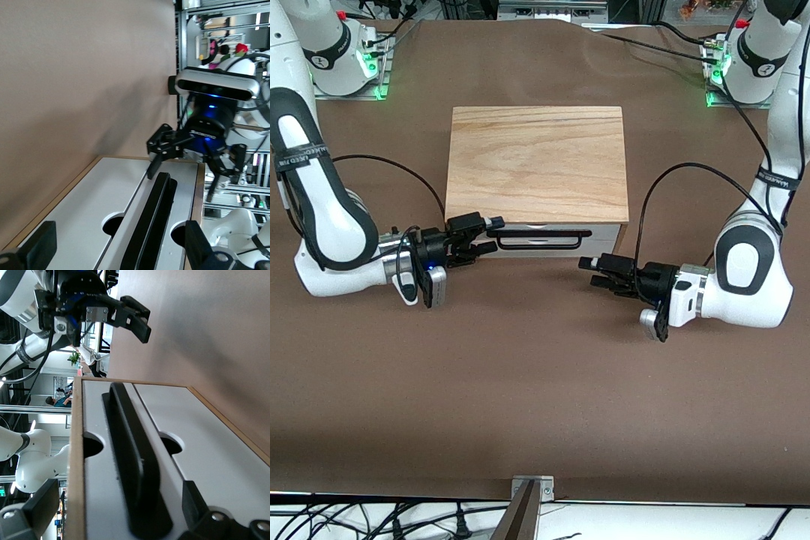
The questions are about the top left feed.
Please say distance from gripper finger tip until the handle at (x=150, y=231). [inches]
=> About 4.2 in straight-line.
